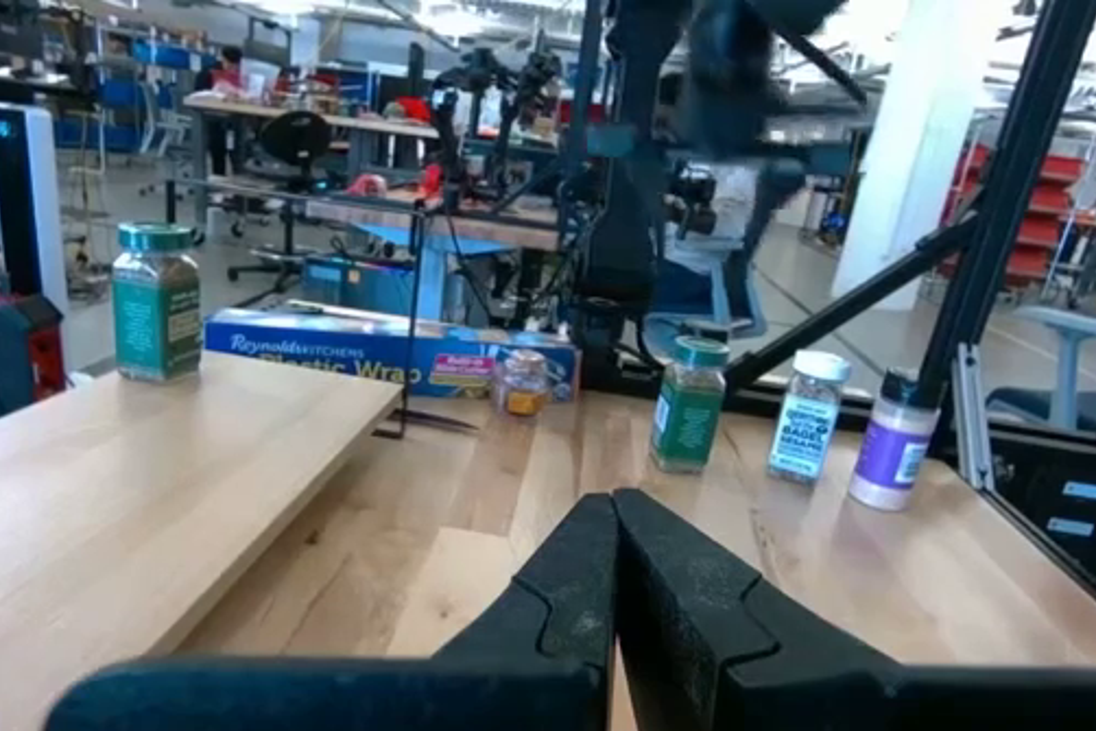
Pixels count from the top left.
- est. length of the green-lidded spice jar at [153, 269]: 10.8cm
